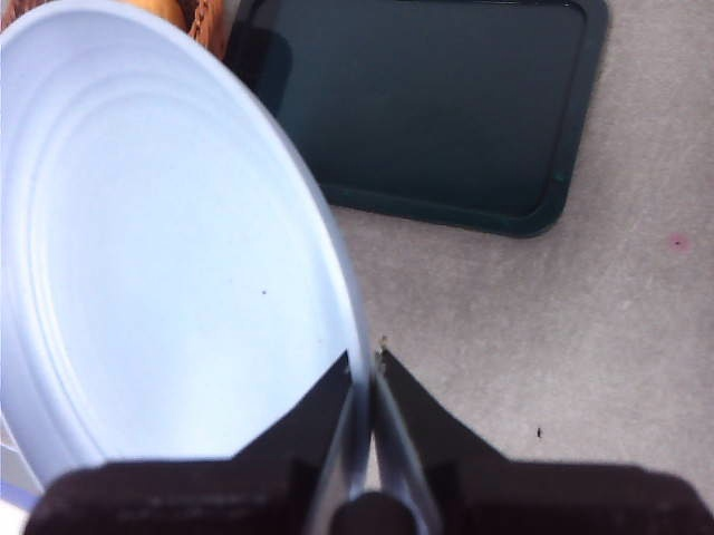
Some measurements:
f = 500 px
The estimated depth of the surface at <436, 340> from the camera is 31.6 cm.
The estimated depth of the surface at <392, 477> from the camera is 10.1 cm.
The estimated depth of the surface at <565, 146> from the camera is 30.9 cm.
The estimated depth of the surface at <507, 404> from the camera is 29.9 cm.
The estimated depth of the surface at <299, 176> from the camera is 10.8 cm.
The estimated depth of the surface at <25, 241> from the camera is 18.6 cm.
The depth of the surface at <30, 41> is 14.5 cm.
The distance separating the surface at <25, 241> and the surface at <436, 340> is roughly 22.1 cm.
